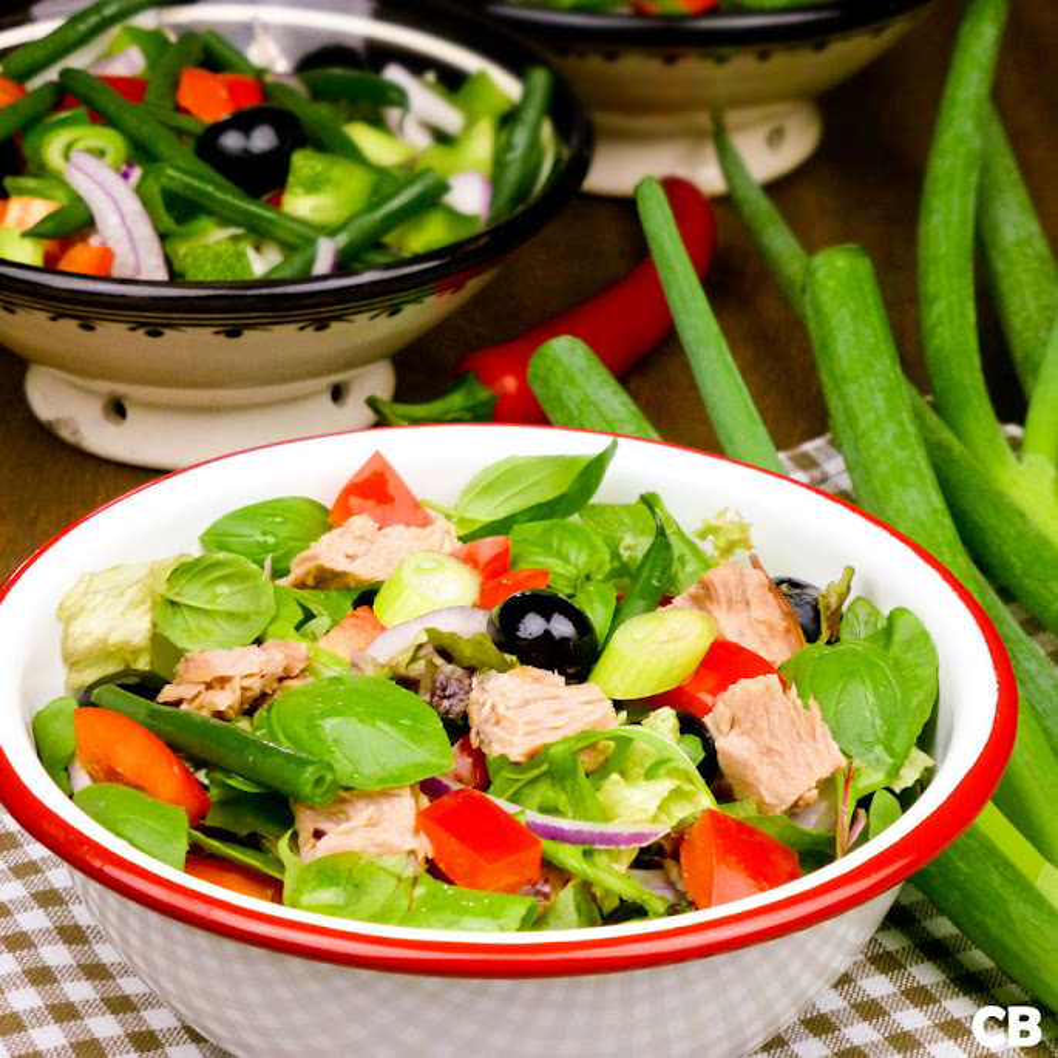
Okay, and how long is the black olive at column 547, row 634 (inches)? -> It measures roughly 0.8 inches.
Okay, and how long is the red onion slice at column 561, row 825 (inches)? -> It measures roughly 1.8 inches.
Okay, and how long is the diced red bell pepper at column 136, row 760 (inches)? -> It measures roughly 1.2 inches.
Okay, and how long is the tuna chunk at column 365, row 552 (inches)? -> It measures roughly 1.5 inches.
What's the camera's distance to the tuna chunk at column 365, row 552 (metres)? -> Maybe 0.495 metres.
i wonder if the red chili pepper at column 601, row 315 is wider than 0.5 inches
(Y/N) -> Y
